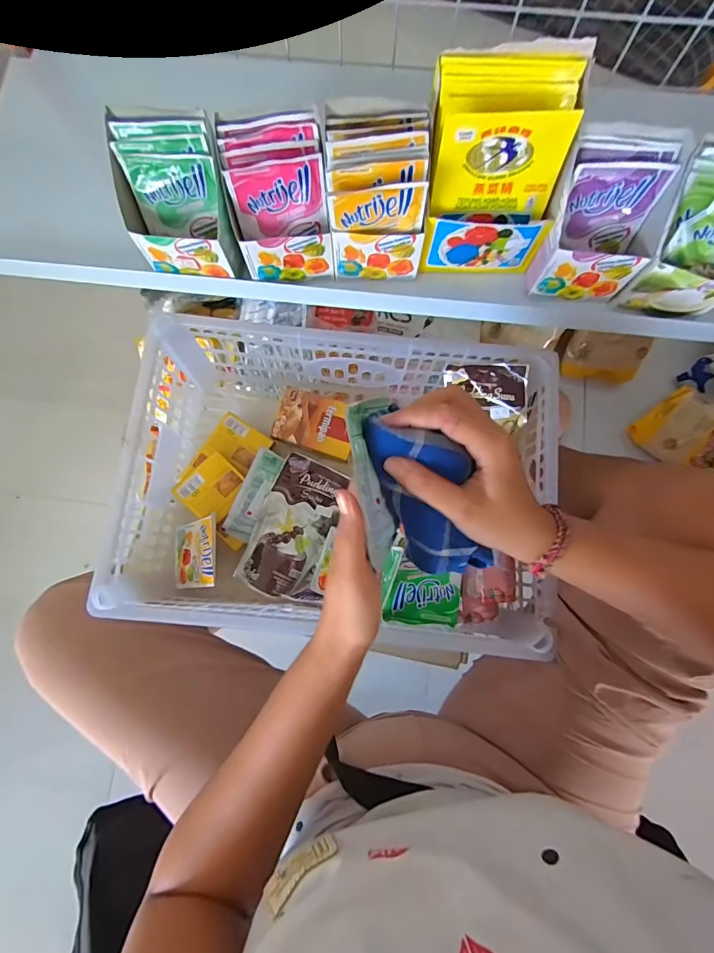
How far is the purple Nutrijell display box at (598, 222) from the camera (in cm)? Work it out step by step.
Edge pixels: (643, 126), (574, 300)
Physical size ≈ 16.3 cm
Size in pixels = √((643 − 574)² + (300 − 126)²) = 187 px
Focal length ≈ 410 px
Distance from the camera = focal length × physical size ÷ size in pixels = 410 × 16.3 ÷ 187 = 35.7 cm
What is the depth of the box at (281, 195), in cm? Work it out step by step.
Edge pixels: (268, 114), (285, 282)
Physical size ≈ 14.8 cm
Size in pixels = √((285 − 268)² + (282 − 114)²) = 169 px
Distance from the camera = focal length × physical size ÷ size in pixels = 410 × 14.8 ÷ 169 = 35.9 cm
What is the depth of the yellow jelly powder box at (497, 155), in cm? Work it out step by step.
Edge pixels: (514, 43), (498, 272)
Physical size ≈ 19.6 cm
Size in pixels = √((514 − 498)² + (272 − 43)²) = 230 px
Distance from the camera = focal length × physical size ÷ size in pixels = 410 × 19.6 ÷ 230 = 34.9 cm
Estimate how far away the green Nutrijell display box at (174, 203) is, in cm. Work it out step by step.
Edge pixels: (150, 109), (191, 275)
Physical size ≈ 14.8 cm
Size in pixels = √((191 − 150)² + (275 − 109)²) = 171 px
Distance from the camera = focal length × physical size ÷ size in pixels = 410 × 14.8 ÷ 171 = 35.5 cm
